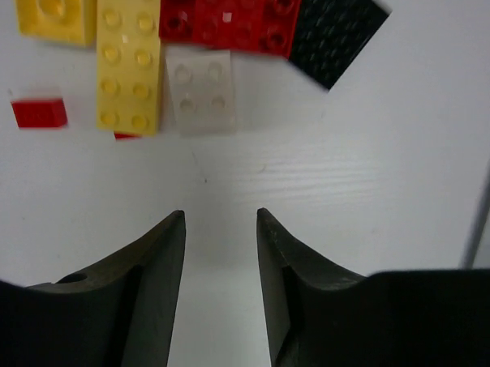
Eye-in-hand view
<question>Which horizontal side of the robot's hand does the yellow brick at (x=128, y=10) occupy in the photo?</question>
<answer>Left</answer>
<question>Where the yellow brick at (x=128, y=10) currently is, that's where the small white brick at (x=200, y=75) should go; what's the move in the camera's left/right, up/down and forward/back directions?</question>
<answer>Left: 3.3 centimeters, up: 2.8 centimeters, back: 1.0 centimeters</answer>
